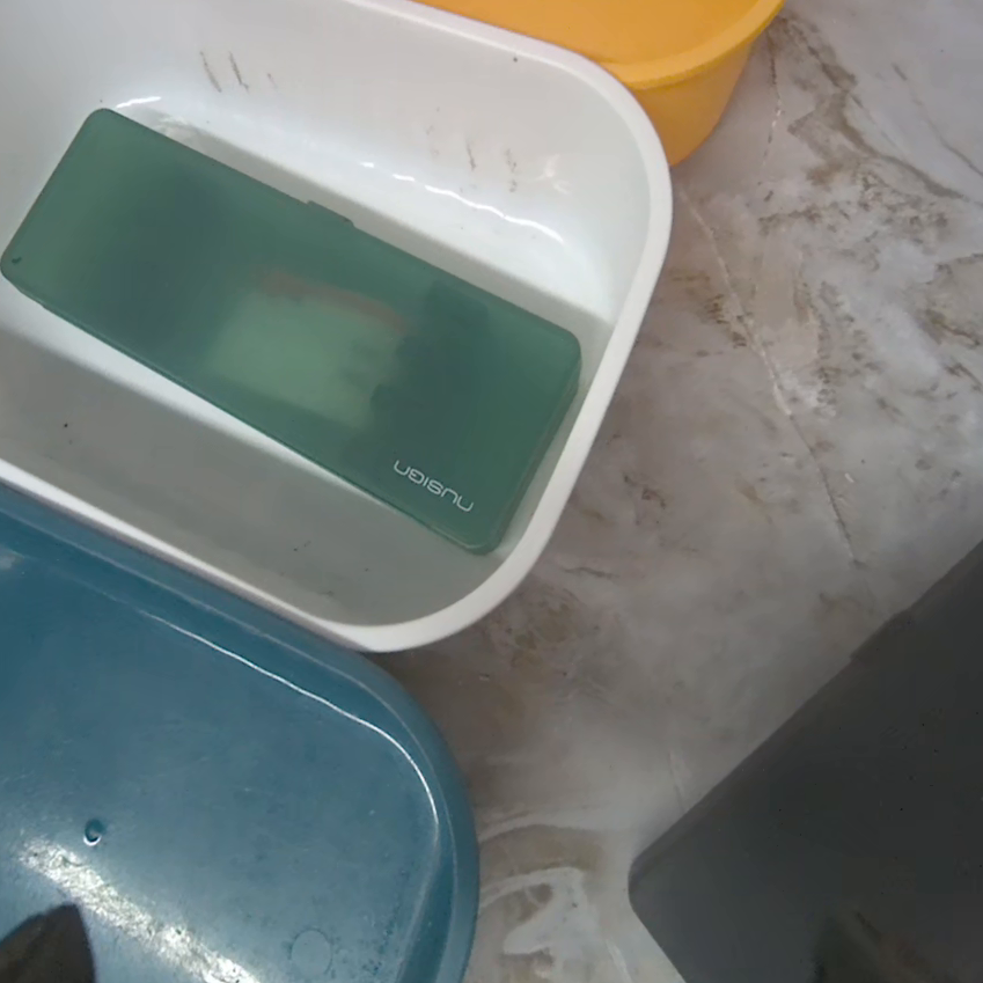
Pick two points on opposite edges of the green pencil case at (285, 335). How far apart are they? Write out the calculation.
Physical span ≈ 7.0 cm
Edges: (240, 418), (349, 222)
Span in pixels = sqrt((349 - 240)^2 + (418 - 222)^2) = 224 px
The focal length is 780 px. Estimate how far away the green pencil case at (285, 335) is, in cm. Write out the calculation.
Distance = focal length * physical span / span in pixels = 780 * 7.0 / 224 = 24.4 cm
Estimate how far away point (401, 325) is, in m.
0.246
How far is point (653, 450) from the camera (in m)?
0.255
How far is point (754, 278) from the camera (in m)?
0.264
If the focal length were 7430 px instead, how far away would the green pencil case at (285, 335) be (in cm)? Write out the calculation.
Distance = focal length * physical span / span in pixels = 7430 * 7.0 / 224 = 232.2 cm
